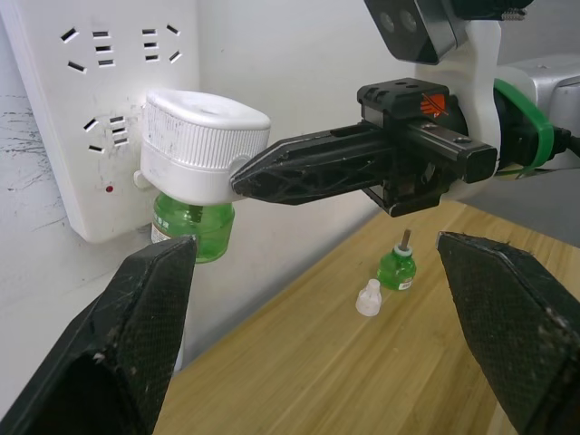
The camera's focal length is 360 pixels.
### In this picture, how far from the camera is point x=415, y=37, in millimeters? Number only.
134

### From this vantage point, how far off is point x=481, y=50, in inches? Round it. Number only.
5

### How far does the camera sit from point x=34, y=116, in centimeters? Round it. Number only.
16

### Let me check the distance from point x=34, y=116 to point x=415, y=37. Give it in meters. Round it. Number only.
0.17

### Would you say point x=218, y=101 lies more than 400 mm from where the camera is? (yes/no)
no

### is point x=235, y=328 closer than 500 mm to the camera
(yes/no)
yes

